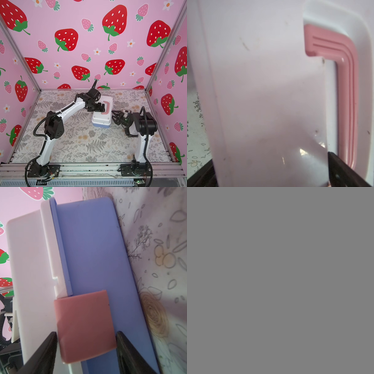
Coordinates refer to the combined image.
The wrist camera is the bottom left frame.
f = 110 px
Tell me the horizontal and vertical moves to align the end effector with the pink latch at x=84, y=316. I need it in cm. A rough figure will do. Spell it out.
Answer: left zero centimetres, up two centimetres
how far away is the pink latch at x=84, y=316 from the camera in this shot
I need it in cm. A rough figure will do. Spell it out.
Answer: nine centimetres
